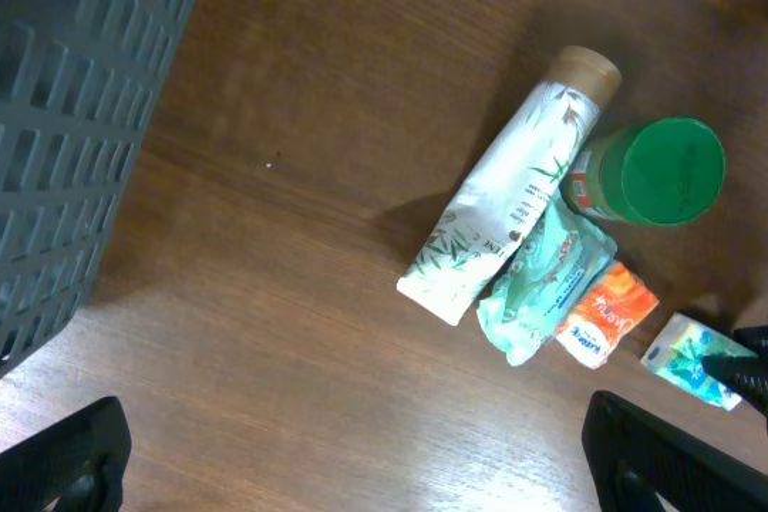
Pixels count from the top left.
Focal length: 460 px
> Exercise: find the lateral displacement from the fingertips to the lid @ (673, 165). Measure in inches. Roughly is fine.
8 to the right
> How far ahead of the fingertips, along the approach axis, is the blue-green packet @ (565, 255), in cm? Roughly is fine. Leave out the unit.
23
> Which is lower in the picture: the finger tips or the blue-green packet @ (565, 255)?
the finger tips
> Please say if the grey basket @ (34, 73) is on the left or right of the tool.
left
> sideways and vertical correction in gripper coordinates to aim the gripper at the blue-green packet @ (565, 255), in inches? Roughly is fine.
6 to the right, then 3 down
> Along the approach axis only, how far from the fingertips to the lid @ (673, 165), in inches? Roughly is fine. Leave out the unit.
8
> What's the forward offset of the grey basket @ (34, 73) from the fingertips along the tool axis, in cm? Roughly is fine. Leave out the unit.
11
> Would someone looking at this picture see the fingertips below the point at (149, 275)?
yes
